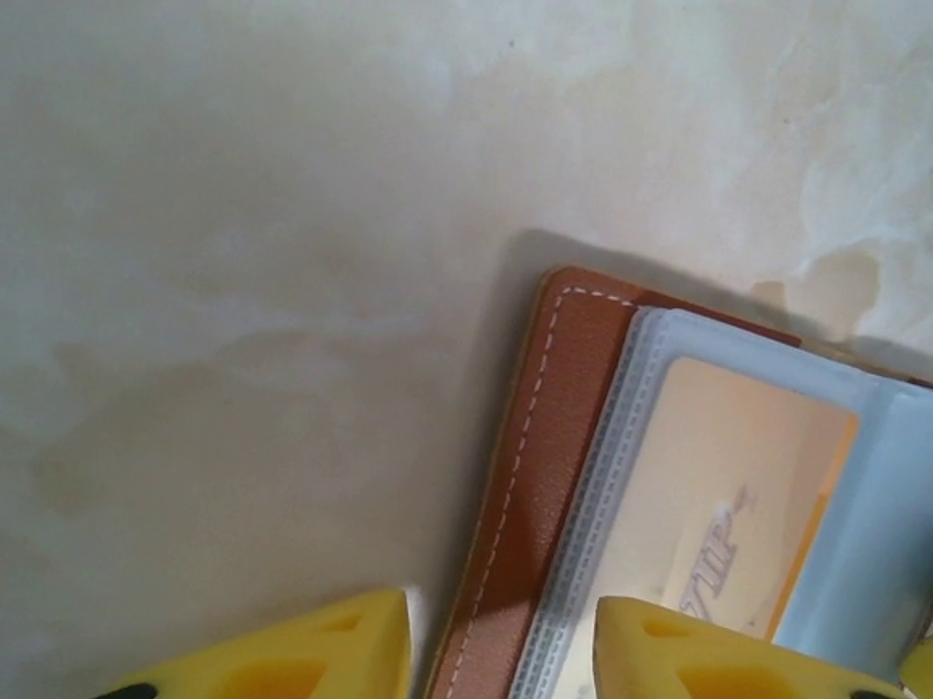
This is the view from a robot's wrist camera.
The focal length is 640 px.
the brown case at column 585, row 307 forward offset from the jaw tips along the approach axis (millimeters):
16
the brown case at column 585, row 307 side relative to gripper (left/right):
right
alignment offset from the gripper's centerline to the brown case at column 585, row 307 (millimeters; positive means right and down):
[11, -44]
